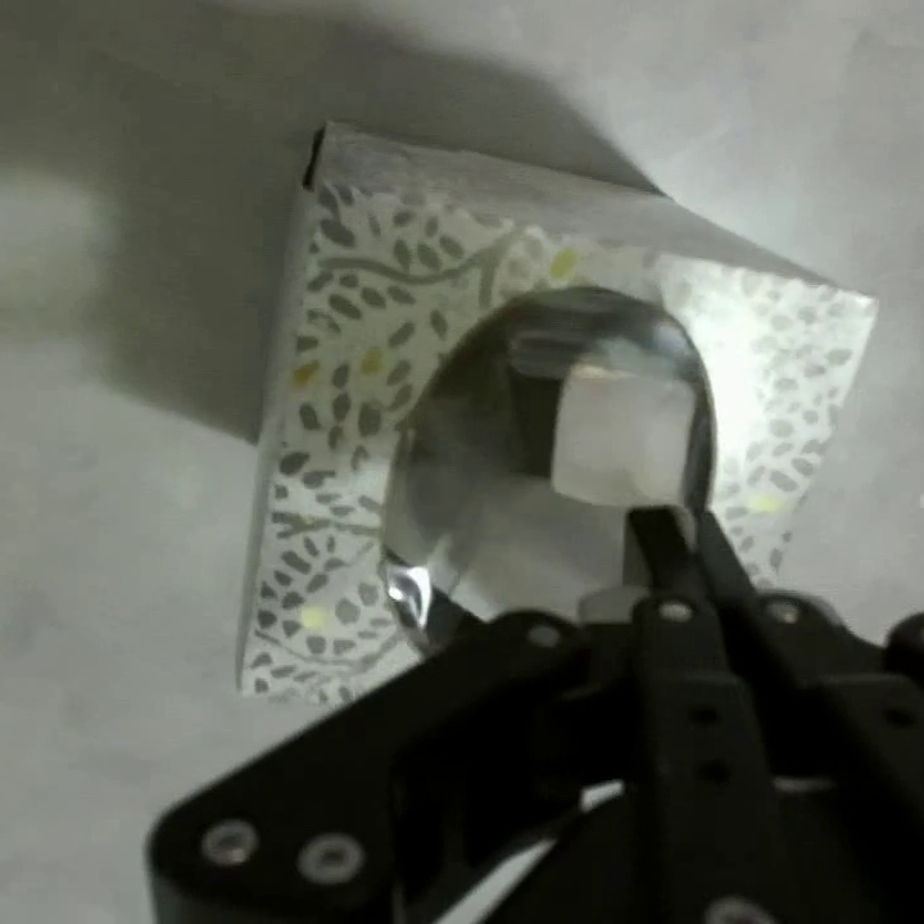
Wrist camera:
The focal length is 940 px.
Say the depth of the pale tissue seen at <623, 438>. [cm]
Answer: Estimated at 16.9 centimetres.
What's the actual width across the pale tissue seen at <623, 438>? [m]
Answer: Roughly 0.025 metres.
